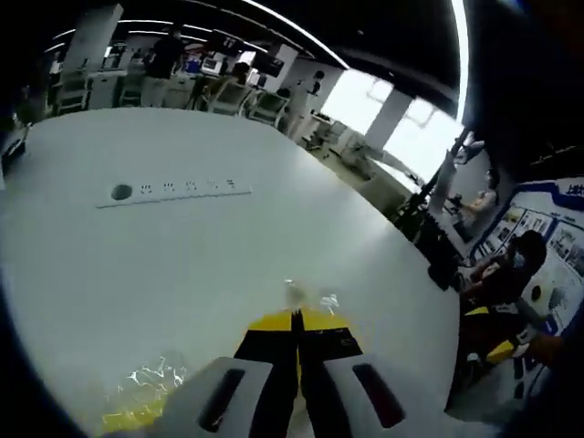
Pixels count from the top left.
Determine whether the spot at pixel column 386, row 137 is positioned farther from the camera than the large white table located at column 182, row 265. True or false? True.
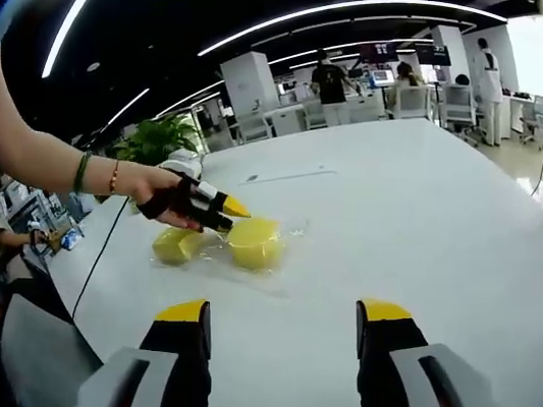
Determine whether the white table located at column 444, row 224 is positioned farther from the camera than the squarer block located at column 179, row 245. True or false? False.
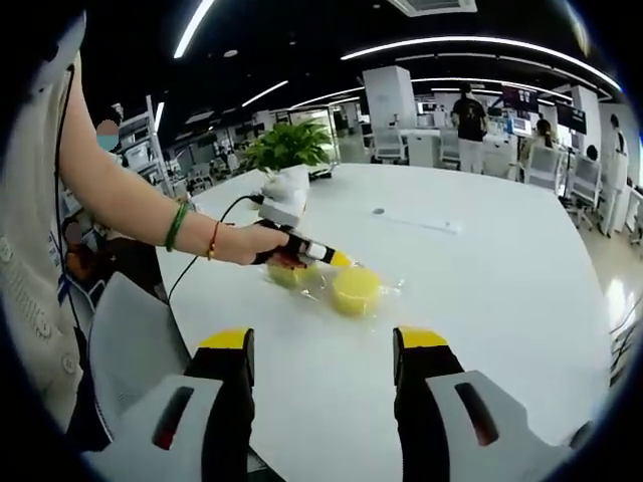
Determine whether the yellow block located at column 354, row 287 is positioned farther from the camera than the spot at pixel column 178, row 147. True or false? False.
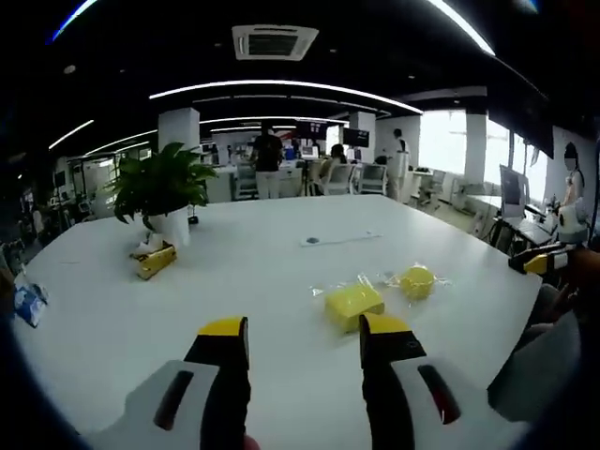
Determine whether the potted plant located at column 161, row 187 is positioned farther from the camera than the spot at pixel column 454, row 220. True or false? False.
